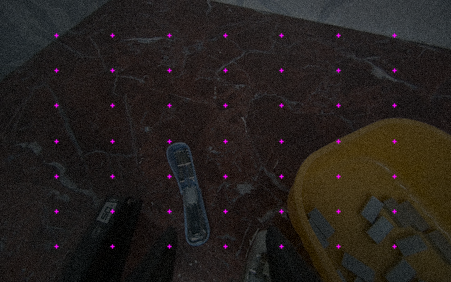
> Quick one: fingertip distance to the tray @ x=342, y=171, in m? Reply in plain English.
Straight-line range from the fingertips to the tray @ x=342, y=171: 0.190 m.
